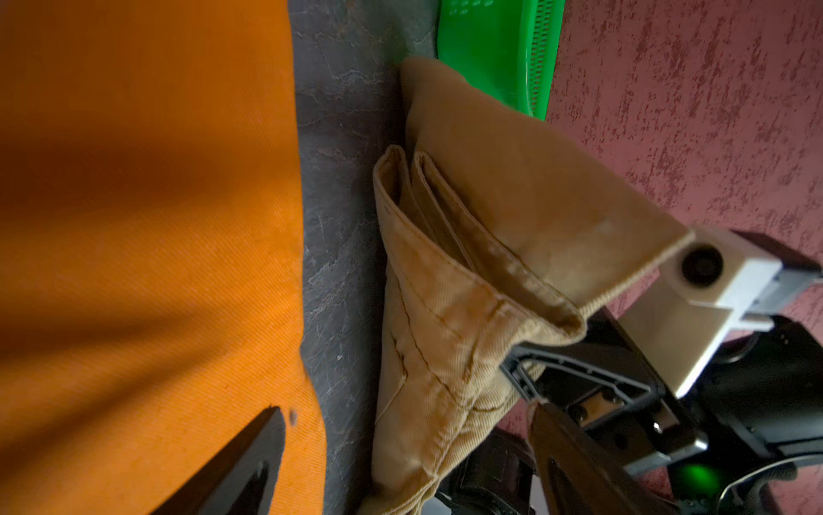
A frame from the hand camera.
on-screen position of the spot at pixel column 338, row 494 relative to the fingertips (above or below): below
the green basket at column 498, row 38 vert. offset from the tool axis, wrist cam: up 13.3 cm
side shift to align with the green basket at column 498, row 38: right 7.9 cm
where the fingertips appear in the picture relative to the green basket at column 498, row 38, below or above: below
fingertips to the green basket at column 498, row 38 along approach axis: 24.4 cm
